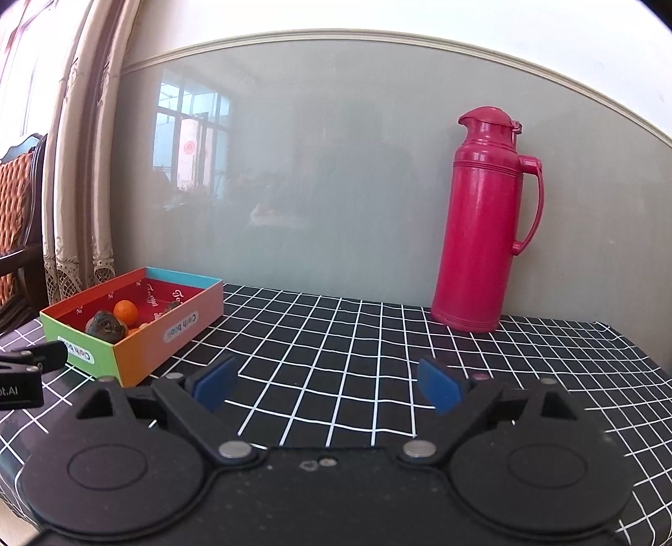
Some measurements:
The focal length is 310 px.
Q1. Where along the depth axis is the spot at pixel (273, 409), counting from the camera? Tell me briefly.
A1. Roughly 28.8 centimetres from the viewpoint.

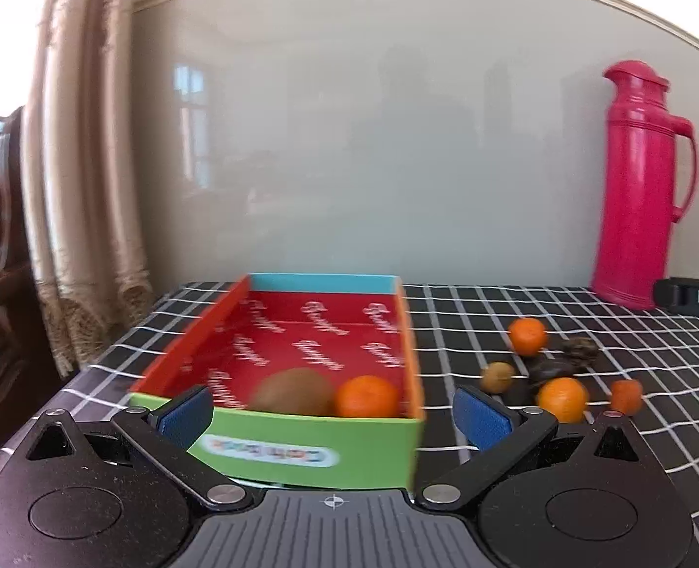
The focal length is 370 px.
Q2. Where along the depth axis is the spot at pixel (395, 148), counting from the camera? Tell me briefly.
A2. Roughly 52.9 centimetres from the viewpoint.

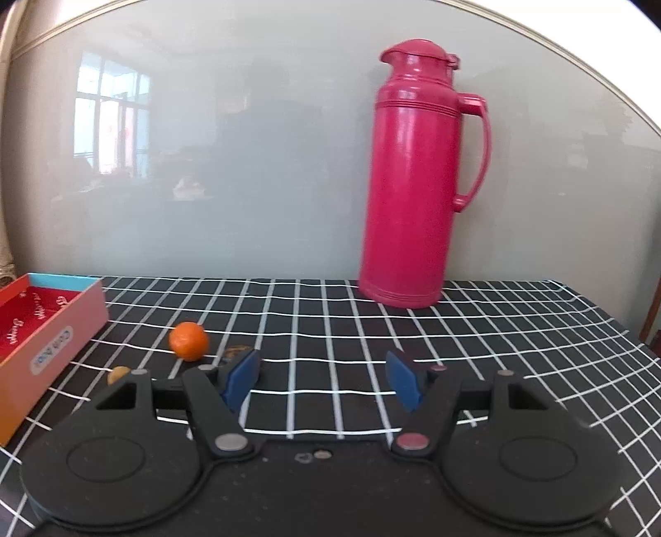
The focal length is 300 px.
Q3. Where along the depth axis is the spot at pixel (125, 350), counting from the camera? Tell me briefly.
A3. Roughly 28.4 centimetres from the viewpoint.

